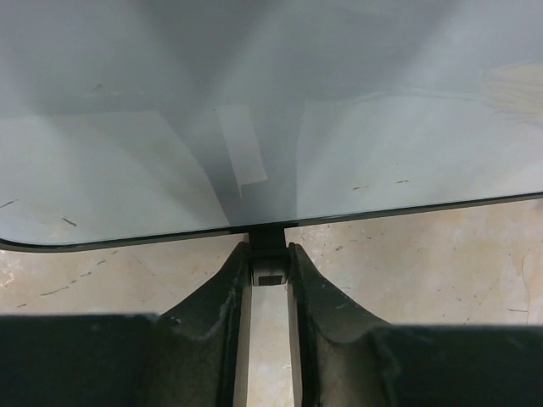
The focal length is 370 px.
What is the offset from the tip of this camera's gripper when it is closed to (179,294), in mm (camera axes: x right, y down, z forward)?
(-37, 18, 2)

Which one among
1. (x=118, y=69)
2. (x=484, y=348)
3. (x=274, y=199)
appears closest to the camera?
(x=484, y=348)

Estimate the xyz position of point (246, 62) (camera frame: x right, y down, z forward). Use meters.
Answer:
(-0.004, -0.022, 0.057)

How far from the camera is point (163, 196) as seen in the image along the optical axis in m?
0.097

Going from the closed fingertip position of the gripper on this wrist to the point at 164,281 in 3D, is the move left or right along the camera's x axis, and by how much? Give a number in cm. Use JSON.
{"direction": "left", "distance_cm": 4.3}

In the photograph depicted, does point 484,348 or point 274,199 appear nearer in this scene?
point 484,348

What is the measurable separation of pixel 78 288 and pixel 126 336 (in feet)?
0.400

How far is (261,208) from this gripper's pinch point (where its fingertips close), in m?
0.040

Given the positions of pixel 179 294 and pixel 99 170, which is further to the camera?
pixel 179 294

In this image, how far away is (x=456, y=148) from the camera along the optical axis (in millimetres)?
95

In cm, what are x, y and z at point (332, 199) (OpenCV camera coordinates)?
(1.9, -0.1, 11.4)

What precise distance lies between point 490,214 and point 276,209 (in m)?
0.123

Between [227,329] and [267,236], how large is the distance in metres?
0.046

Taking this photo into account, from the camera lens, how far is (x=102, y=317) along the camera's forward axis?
36 mm

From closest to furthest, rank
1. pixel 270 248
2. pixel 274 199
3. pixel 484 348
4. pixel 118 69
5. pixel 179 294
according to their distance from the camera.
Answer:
pixel 484 348 < pixel 118 69 < pixel 274 199 < pixel 270 248 < pixel 179 294

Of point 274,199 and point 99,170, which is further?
point 274,199

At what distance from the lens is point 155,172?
0.085 m

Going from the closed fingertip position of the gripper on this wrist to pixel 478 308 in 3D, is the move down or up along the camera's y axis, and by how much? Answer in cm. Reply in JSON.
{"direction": "down", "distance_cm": 3.5}

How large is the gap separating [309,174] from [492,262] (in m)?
0.140

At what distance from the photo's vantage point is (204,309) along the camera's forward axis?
0.084m

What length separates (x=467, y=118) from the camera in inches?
3.21

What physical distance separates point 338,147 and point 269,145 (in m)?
0.017

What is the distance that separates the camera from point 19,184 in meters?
0.080

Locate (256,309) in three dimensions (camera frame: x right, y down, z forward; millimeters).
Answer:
(-7, 46, 160)

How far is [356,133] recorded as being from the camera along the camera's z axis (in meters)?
0.081

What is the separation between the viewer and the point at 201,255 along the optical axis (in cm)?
15.0

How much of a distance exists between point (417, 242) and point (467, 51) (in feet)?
0.405
